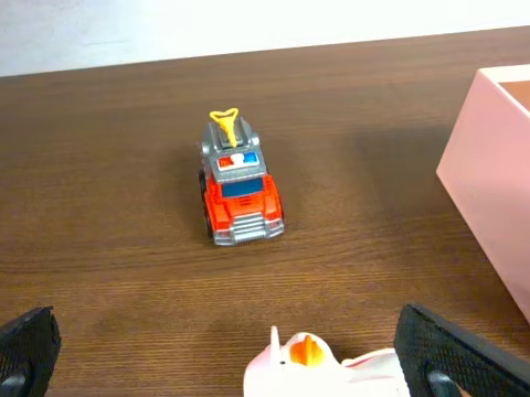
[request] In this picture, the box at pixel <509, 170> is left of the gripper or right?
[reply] The lateral correction needed for the box at pixel <509, 170> is to the right.
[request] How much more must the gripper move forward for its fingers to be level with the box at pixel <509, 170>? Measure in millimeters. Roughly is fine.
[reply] For the fingertips to be even with the box at pixel <509, 170>, the arm must advance 151 mm.
